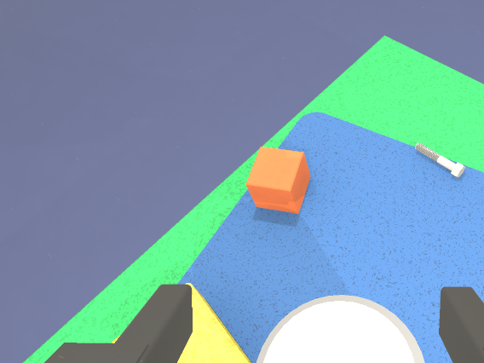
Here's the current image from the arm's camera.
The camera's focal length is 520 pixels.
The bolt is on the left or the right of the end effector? right
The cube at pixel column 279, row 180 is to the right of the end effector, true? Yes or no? no
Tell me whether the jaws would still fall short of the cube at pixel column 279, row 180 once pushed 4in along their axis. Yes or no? yes
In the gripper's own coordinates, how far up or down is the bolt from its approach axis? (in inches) up by 0.7in
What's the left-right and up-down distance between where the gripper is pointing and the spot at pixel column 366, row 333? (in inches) right by 0.8in / down by 0.9in
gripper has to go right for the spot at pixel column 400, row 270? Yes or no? yes
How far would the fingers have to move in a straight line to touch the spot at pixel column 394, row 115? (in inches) 10.6in
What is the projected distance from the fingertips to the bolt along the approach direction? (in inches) 8.2in
